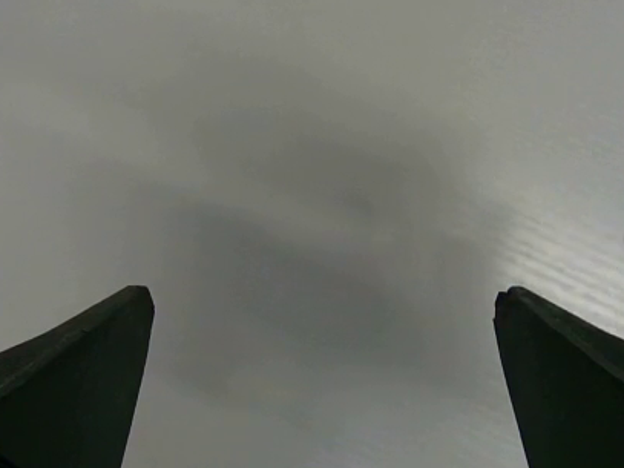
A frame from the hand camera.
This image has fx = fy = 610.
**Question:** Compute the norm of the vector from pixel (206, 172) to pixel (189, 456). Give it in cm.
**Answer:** 12.3

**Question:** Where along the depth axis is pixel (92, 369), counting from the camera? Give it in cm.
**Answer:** 11.5

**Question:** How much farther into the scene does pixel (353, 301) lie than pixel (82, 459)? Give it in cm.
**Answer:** 14.1

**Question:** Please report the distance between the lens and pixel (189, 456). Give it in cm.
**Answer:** 26.7

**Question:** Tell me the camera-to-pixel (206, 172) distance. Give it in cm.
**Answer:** 26.1

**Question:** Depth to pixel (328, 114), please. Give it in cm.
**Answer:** 25.0

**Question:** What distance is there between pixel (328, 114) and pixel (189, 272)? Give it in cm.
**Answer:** 9.0

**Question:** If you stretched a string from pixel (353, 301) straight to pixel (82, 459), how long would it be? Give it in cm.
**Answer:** 15.3

